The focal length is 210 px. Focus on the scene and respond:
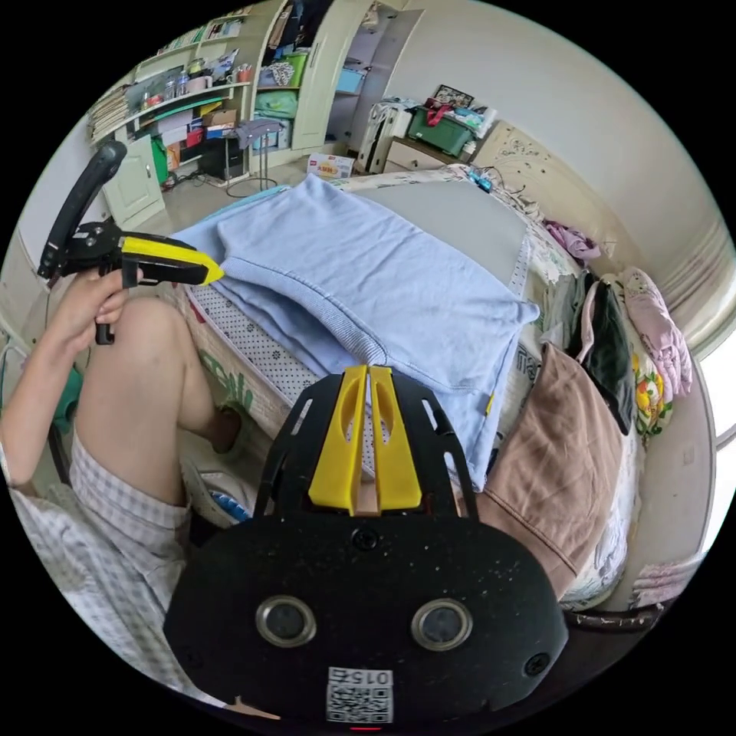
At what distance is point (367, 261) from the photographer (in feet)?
1.09

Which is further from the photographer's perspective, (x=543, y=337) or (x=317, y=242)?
(x=543, y=337)

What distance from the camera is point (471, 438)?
0.28m

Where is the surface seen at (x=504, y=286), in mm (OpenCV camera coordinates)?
(343, -212, 451)

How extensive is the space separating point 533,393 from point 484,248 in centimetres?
45.0

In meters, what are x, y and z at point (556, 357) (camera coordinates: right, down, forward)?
(0.405, -0.028, 0.355)

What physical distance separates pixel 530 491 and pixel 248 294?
502mm

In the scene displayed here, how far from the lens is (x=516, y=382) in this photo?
369 mm

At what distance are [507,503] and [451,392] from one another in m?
0.19

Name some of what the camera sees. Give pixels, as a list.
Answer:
- brown garment [559,452]

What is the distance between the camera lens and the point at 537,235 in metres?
1.00

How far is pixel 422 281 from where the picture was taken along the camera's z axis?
35.5 centimetres

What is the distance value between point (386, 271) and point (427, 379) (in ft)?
0.64

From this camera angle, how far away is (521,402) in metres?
0.35

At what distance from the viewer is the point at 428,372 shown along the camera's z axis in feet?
0.92

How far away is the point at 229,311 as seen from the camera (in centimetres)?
25.9

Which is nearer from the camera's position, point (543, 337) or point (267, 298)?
point (267, 298)

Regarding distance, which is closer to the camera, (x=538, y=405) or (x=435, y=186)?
(x=538, y=405)
